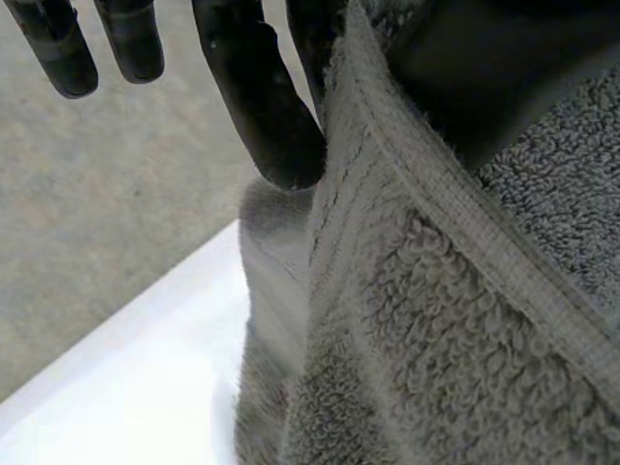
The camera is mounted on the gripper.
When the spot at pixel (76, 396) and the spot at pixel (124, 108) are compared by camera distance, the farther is the spot at pixel (124, 108).
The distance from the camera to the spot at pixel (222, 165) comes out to 67.0 cm.
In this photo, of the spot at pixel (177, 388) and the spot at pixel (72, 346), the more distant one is the spot at pixel (72, 346).
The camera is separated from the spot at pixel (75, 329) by 62.6 cm.
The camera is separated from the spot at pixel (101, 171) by 61.7 cm.
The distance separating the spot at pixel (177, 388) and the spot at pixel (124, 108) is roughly 37.3 cm.
